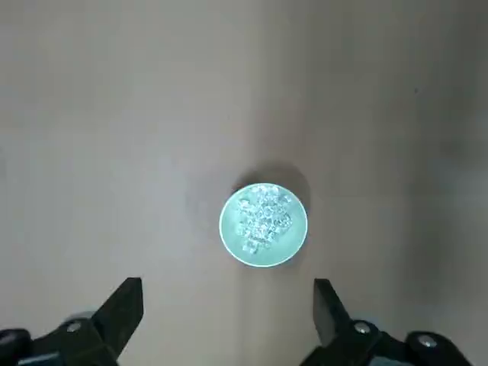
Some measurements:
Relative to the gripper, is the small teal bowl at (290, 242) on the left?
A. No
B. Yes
A
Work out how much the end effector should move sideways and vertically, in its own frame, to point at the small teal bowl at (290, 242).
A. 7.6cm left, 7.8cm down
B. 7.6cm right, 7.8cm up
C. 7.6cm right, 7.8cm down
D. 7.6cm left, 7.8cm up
C
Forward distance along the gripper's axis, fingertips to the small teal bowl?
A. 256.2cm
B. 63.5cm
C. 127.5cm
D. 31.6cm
D
